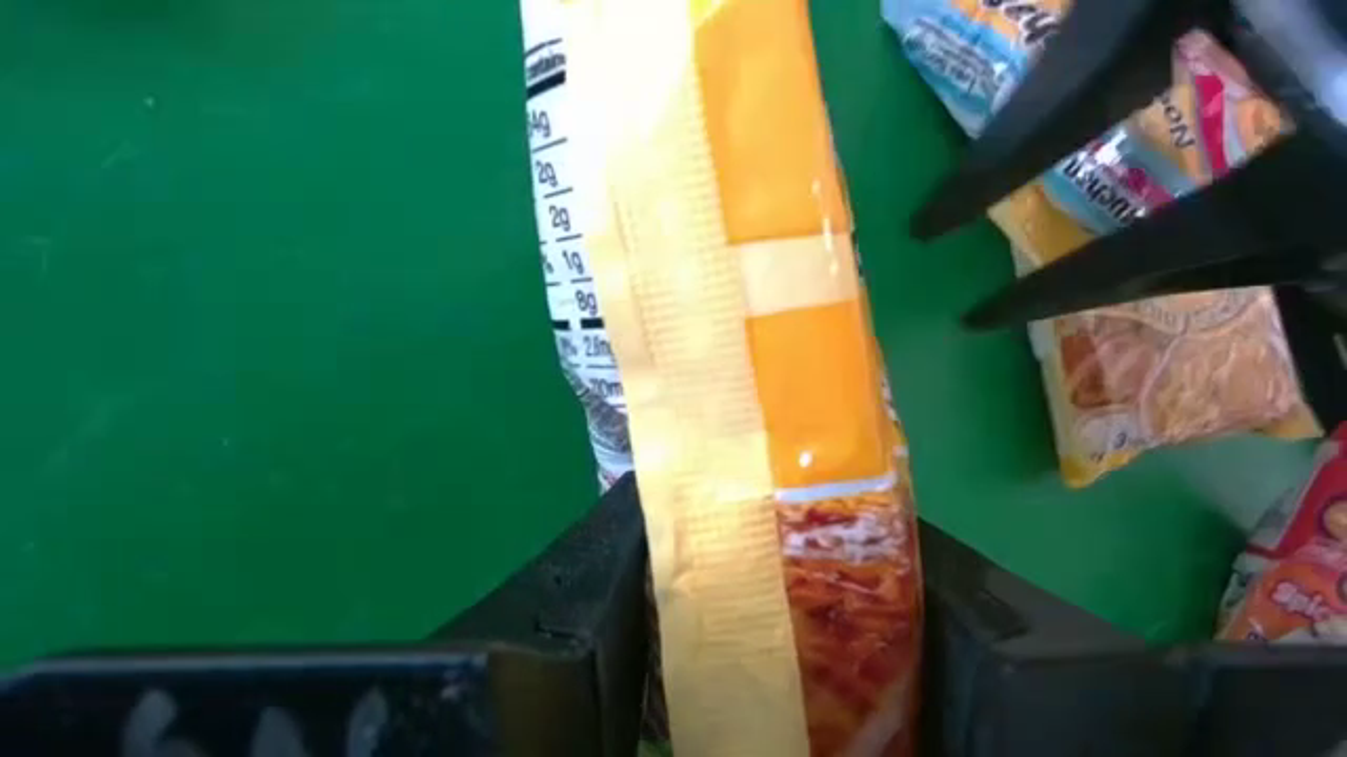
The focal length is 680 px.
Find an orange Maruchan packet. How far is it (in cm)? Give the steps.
Location: (769, 453)
Edges: (626, 397), (879, 354)
Size in the image = √((879 - 626)² + (397 - 354)²) = 257 px
Actual size ≈ 2.8 cm
Depth = focal length × actual size / size in the image = 680 × 2.8 / 257 = 7.4 cm
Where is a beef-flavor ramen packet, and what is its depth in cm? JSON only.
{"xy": [1167, 366], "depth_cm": 24.8}
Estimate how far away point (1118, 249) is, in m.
0.143
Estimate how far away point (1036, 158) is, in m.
0.166
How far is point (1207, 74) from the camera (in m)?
0.211
